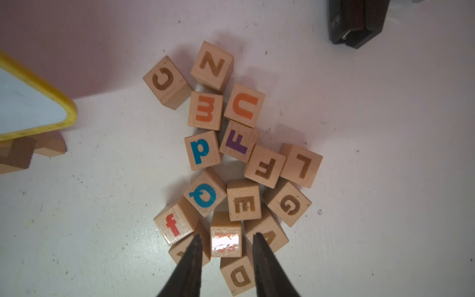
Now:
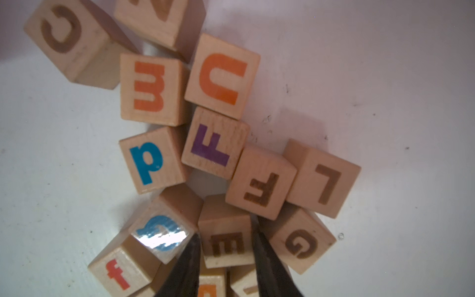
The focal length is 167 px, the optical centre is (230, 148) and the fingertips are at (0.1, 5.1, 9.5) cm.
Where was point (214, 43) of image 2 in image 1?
[241, 88]
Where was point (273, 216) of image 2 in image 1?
[273, 186]
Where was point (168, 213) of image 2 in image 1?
[209, 183]
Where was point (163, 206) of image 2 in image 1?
[206, 178]
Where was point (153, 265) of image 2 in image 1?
[195, 218]
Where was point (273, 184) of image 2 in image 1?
[272, 165]
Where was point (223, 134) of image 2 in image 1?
[244, 135]
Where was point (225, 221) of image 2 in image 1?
[243, 189]
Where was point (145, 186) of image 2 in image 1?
[197, 165]
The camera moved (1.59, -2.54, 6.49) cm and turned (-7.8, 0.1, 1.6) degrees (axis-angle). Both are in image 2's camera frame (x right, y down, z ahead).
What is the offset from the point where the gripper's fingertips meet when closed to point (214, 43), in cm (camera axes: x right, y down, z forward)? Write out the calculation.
In image 1: (241, 88)
Lens distortion: small
With the camera's turn undone = (241, 88) rotated by (7.8, -0.1, -1.6) degrees = (239, 61)
Parallax in x = 239 - 214 = 25 px
Pixels from centre = 239 - 230 = 9 px
Depth = (focal length * move right - pixels from centre * move ahead) / parallax = (167 * 1.59 - 9 * 6.49) / 25 = (265.53 - 58.41) / 25 = 207.12 / 25 = 8.3 cm
Right of the camera: about -0.8 cm
Down from the camera: about -4.9 cm
From the fingertips = (right, down, depth) - fingertips = (-0.8, -4.9, 8.3) - (0.1, 5.1, 9.5) = (-0.9, -10.0, -1.2) cm
If I closed now, would that point be between the fingertips? no
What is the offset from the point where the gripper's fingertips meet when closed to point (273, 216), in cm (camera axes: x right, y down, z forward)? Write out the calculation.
In image 1: (273, 186)
Lens distortion: small
With the camera's turn undone = (273, 186) rotated by (7.8, -0.1, -1.6) degrees = (273, 161)
Parallax in y = 161 - 216 = -55 px
Pixels from centre = 161 - 148 = 13 px
Depth = (focal length * move down - pixels from centre * move ahead) / parallax = (167 * (-2.54) - 13 * 6.49) / (-55) = (-424.18 - 84.37) / (-55) = -508.55 / (-55) = 9.2 cm
Right of the camera: about 2.4 cm
Down from the camera: about 3.5 cm
From the fingertips = (right, down, depth) - fingertips = (2.4, 3.5, 9.2) - (0.1, 5.1, 9.5) = (2.3, -1.6, -0.3) cm
If I closed now, would that point be between the fingertips? maybe
